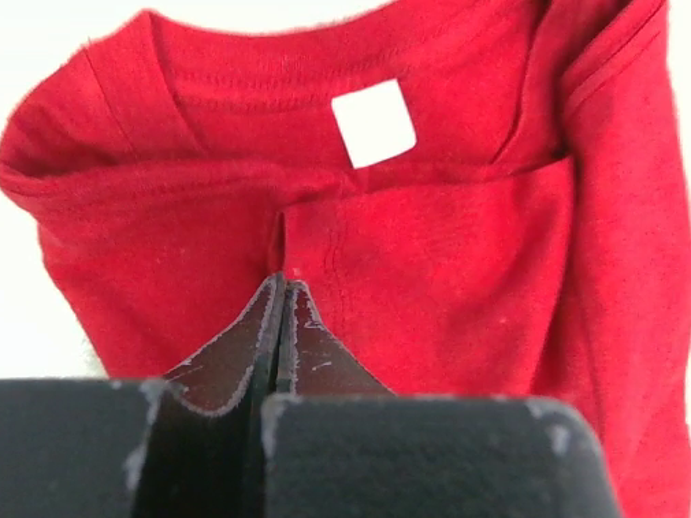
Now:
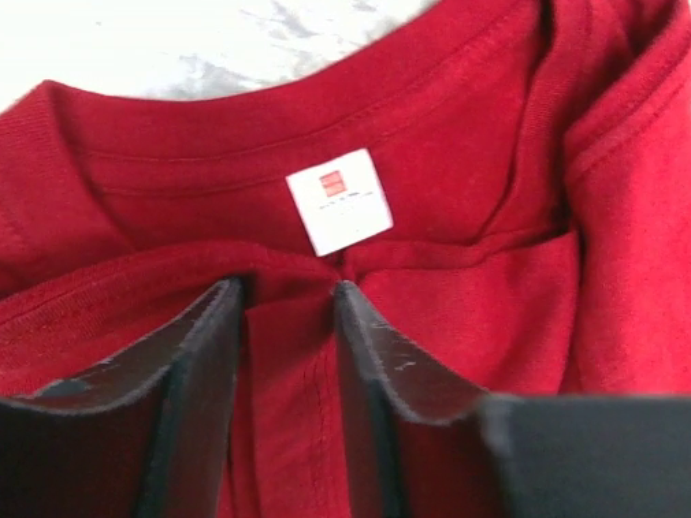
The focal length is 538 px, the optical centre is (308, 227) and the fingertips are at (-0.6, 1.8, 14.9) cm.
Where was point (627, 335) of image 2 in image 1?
[616, 244]
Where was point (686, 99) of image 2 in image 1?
[660, 48]
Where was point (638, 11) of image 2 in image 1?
out of view
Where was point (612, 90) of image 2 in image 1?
[599, 38]
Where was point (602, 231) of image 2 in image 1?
[593, 156]
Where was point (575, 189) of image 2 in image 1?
[570, 120]
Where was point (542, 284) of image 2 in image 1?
[543, 201]
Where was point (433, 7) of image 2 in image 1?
out of view
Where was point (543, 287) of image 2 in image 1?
[545, 204]
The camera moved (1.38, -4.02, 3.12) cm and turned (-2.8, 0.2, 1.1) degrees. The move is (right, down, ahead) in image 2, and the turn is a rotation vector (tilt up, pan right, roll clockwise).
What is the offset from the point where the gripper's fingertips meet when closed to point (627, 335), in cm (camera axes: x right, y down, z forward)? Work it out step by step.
Match in image 1: (616, 244)
Lens distortion: small
Corrected for the turn = (616, 244) rotated by (2.8, -0.2, -1.1) degrees = (614, 212)
Shift in y = 212 - 335 = -123 px
Pixels from centre = 212 - 227 = -15 px
Depth = (focal length * move down - pixels from centre * move ahead) / shift = (538 * (-4.02) - (-15) * 3.12) / (-123) = (-2162.76 - (-46.8)) / (-123) = -2115.96 / (-123) = 17.2 cm
Right of the camera = (x - centre x) * depth / focal length = (627 - 308) * 17.2 / 538 = 10.2 cm
Down from the camera = (y - centre y) * depth / focal length = (335 - 227) * 17.2 / 538 = 3.5 cm
Offset = (right, down, depth) - fingertips = (10.2, 3.5, 17.2) - (-0.6, 1.8, 14.9) = (10.8, 1.7, 2.3) cm
Between the fingers? no
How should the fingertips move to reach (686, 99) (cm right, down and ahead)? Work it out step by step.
Match in image 1: (660, 48)
Lens distortion: small
Corrected for the turn = (660, 48) rotated by (2.8, -0.2, -1.1) degrees = (660, 12)
Shift in y = 12 - 99 = -87 px
Pixels from centre = 12 - 227 = -215 px
Depth = (focal length * move down - pixels from centre * move ahead) / shift = (538 * (-4.02) - (-215) * 3.12) / (-87) = (-2162.76 - (-670.8)) / (-87) = -1491.96 / (-87) = 17.1 cm
Right of the camera ~ 12.2 cm
Down from the camera ~ -4.2 cm
Offset = (right, down, depth) - fingertips = (12.2, -4.2, 17.1) - (-0.6, 1.8, 14.9) = (12.8, -6.0, 2.2) cm
Between the fingers? no
